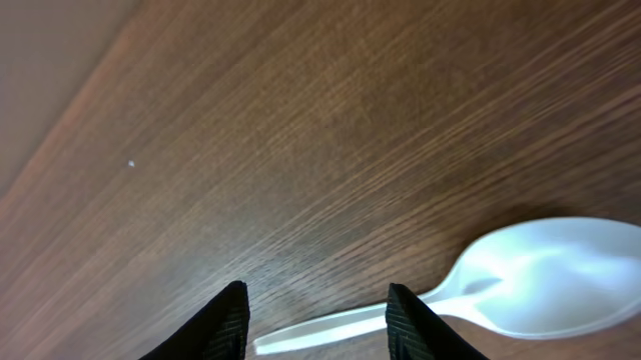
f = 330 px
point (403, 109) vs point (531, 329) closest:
point (531, 329)
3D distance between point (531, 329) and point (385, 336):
56 mm
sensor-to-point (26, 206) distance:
310 mm
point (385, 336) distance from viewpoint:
143 mm
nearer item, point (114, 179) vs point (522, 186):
point (522, 186)
